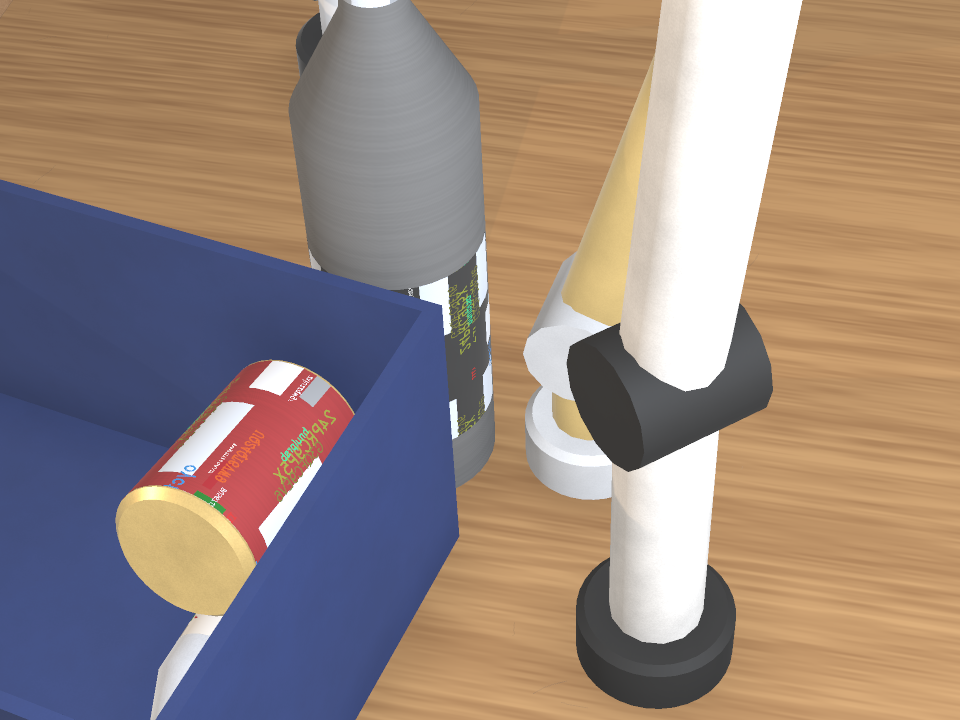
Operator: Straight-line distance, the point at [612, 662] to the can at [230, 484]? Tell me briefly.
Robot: Around 20.2 centimetres, point to point.
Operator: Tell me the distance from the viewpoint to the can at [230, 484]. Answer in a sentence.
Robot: It's about 78.5 centimetres away.
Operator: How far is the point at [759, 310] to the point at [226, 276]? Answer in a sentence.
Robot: I'd say 34.3 centimetres.
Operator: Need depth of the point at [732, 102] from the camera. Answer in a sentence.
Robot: The point at [732, 102] sits about 58.9 centimetres away.
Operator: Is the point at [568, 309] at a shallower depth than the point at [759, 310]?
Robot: Yes.
